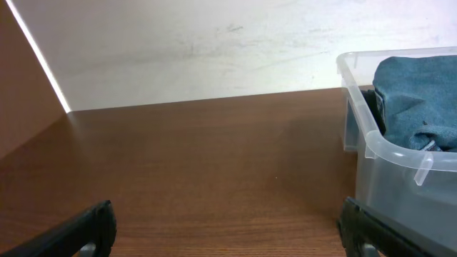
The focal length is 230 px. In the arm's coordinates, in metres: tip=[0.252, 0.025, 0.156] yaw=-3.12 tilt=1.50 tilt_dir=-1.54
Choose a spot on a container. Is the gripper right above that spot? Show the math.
Container: pixel (407, 177)
Spot straight below the gripper: below the image
Offset right in the image ≈ 0.146 m
Offset up in the image ≈ 0.088 m
Image right, in the arm's axes = (cos(yaw), sin(yaw)) = (cos(-3.12), sin(-3.12)) = (-1.000, -0.022)
Image up, in the arm's axes = (-sin(yaw), cos(yaw)) = (0.022, -1.000)
Move = offset right × image right + offset up × image up = 0.146 × (-1.000, -0.022) + 0.088 × (0.022, -1.000) = (-0.144, -0.091) m
New position = tip + move = (0.252, 0.025) + (-0.144, -0.091) = (0.108, -0.066) m
Length of the move = √((-0.144)² + (-0.091)²) = 0.170 m
Lined up (within 0.02 m)? 0.170 ≥ 0.02, so no
